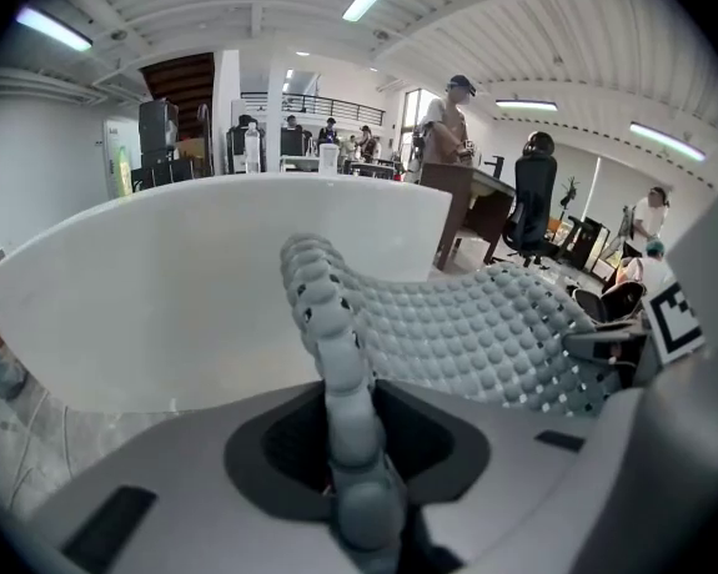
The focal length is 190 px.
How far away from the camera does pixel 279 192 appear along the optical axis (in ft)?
0.768

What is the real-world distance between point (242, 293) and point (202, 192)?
171mm

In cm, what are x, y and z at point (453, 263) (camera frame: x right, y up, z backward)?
(81.5, 19.9, -151.4)

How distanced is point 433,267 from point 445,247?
175mm

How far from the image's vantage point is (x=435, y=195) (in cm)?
35.1

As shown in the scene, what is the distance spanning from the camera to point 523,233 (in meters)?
1.077

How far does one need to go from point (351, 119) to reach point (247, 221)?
826.3cm

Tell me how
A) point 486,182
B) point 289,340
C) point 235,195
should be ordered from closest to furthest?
1. point 235,195
2. point 289,340
3. point 486,182

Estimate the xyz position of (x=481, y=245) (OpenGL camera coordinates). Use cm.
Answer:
(162.2, 55.6, -221.9)

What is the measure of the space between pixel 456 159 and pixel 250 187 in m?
1.644

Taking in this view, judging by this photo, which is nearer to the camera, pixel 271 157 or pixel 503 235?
pixel 503 235

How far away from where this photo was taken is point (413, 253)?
0.413m

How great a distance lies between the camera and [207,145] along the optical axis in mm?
1852

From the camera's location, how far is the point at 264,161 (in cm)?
240.1

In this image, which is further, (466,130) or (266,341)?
(466,130)

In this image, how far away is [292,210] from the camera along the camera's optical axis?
0.256 m

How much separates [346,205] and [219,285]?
0.245 metres

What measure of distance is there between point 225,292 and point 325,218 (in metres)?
0.207

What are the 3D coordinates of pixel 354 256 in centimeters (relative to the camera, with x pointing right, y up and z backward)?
(-0.9, 5.7, -34.6)

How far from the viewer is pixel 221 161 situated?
2.211 meters

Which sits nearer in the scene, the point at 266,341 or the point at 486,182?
the point at 266,341

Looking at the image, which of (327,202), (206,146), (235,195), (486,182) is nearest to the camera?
(235,195)

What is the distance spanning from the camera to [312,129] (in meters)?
5.877
